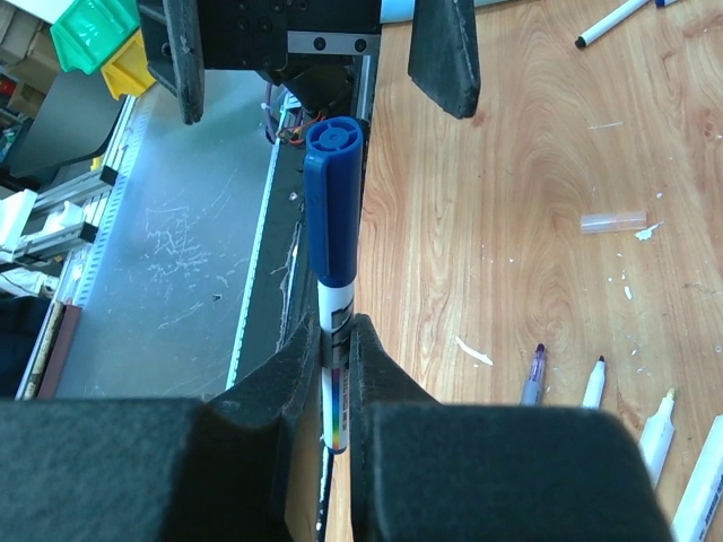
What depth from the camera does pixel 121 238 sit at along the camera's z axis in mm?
665

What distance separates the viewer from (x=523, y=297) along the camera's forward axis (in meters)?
0.312

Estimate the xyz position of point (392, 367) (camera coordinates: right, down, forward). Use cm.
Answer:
(0.8, 2.2, 9.7)

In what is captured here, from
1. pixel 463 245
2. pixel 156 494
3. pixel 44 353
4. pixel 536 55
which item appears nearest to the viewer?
pixel 156 494

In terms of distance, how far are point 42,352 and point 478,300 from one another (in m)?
0.592

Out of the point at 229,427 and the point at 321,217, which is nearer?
the point at 229,427

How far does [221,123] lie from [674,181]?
1.829 ft

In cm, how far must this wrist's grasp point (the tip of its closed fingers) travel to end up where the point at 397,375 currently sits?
5.9

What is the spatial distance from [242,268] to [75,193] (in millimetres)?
521

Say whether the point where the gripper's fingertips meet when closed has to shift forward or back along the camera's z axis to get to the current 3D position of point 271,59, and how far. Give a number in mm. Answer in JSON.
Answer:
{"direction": "forward", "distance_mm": 50}

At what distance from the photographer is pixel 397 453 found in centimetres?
3.2

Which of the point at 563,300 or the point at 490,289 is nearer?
the point at 563,300

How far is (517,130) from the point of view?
0.366 meters

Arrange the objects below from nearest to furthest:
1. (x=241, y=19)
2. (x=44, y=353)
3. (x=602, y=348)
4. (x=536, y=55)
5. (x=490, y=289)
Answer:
(x=241, y=19) < (x=602, y=348) < (x=490, y=289) < (x=536, y=55) < (x=44, y=353)

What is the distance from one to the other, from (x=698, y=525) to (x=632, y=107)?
0.269 meters

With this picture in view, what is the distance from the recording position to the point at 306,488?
0.269 feet

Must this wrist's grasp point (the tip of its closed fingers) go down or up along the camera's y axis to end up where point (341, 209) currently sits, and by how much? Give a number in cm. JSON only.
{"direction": "up", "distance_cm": 3.2}

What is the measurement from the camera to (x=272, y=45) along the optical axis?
0.644 feet

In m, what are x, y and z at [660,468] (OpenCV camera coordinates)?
(0.162, 0.107, 0.233)

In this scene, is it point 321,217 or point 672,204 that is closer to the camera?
point 321,217

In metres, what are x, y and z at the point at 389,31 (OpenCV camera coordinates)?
(0.036, -0.276, 0.509)

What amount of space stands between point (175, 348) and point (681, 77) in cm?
52.5

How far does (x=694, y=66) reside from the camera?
308mm

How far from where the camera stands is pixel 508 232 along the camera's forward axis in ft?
1.103

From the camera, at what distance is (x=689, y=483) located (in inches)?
8.83

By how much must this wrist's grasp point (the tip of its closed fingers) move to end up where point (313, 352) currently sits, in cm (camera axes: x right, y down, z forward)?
(-0.4, 0.1, -4.2)

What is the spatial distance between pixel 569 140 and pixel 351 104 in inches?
9.33
